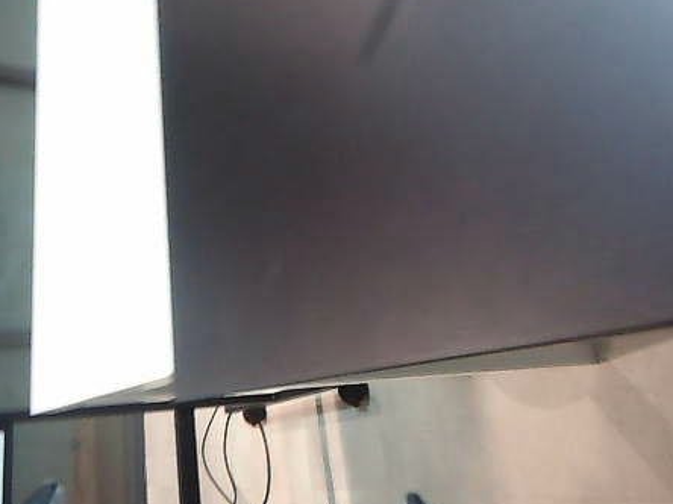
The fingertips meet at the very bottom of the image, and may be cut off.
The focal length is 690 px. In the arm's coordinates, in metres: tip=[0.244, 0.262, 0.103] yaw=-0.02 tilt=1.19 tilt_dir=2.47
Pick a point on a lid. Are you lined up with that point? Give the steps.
Lid: pixel (453, 150)
Going straight down, the gripper lands at: (551, 445)
Error right in the image ≈ -0.026 m
Error up in the image ≈ 0.055 m
Image right, in the arm's axes = (cos(yaw), sin(yaw)) = (cos(-0.02), sin(-0.02)) = (1.000, -0.020)
Image up, in the arm's axes = (-sin(yaw), cos(yaw)) = (0.020, 1.000)
Move = error right × image right + error up × image up = -0.026 × (1.000, -0.020) + 0.055 × (0.020, 1.000) = (-0.025, 0.056) m
Goal = tip + move = (0.244, 0.262) + (-0.025, 0.056) = (0.219, 0.318) m
Distance to move = √((-0.025)² + 0.056²) = 0.061 m
Lined up (within 0.02 m)? 0.061 ≥ 0.02, so no
